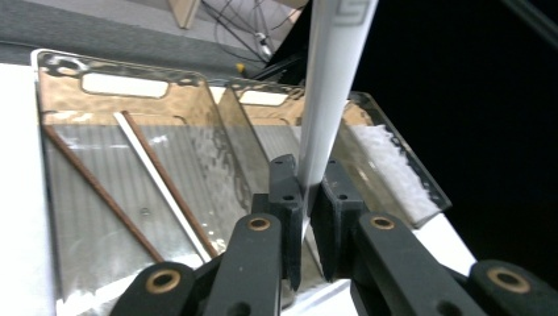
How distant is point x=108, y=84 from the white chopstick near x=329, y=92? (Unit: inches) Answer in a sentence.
The distance from the white chopstick near x=329, y=92 to point x=108, y=84 is 11.9 in.
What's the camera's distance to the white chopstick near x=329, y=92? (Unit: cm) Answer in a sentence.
The camera sees the white chopstick near x=329, y=92 at a depth of 6.1 cm.
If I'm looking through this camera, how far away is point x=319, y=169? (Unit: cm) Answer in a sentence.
Along the camera's viewing axis, point x=319, y=169 is 8.3 cm out.
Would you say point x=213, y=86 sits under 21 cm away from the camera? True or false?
False.
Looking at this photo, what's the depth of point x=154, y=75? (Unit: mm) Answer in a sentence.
Point x=154, y=75 has a depth from the camera of 302 mm.
